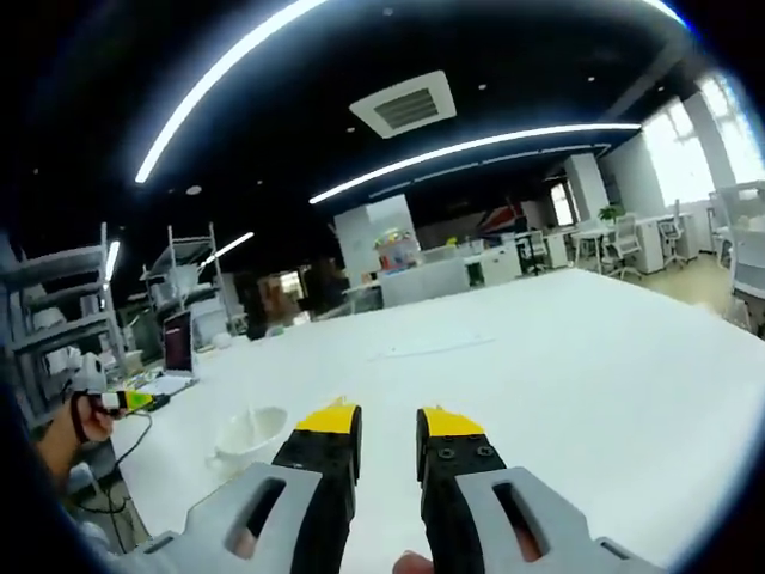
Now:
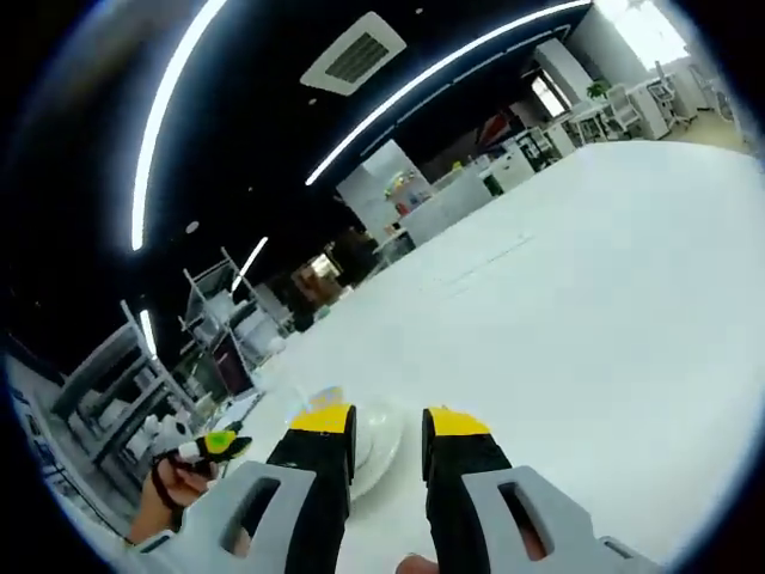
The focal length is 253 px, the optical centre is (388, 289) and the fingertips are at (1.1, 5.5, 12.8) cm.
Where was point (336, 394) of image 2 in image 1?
[279, 414]
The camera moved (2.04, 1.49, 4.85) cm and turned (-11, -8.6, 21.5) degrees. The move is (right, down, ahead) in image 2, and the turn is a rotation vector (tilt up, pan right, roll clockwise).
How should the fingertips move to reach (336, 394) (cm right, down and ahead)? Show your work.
In image 1: (279, 414)
Lens distortion: too large to triangulate
Depth: about 24.2 cm
Right of the camera: about -5.4 cm
Down from the camera: about 10.8 cm
From the fingertips = (right, down, depth) - fingertips = (-5.4, 10.8, 24.2) - (1.1, 5.5, 12.8) = (-6.5, 5.3, 11.4) cm
Between the fingers? no
